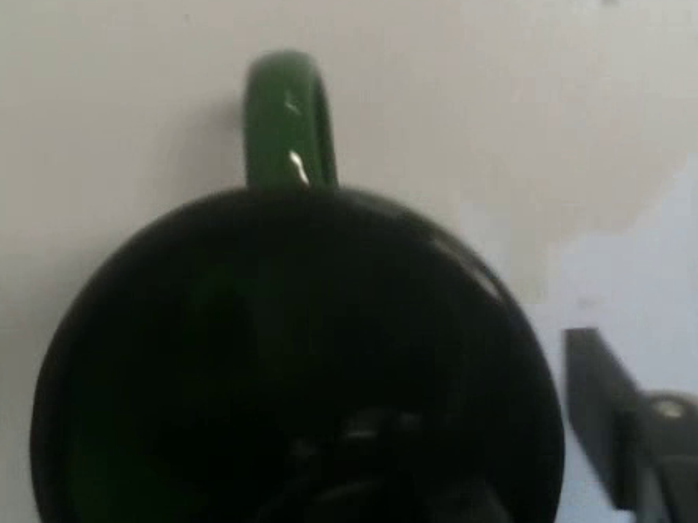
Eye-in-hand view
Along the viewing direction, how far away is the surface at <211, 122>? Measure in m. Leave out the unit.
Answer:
0.255
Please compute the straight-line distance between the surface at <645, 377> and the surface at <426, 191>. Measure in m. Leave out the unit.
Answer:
0.078
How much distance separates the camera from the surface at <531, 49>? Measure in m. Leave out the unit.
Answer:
0.251
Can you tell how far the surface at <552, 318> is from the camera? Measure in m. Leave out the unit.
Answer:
0.261
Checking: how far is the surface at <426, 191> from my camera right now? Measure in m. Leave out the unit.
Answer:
0.256
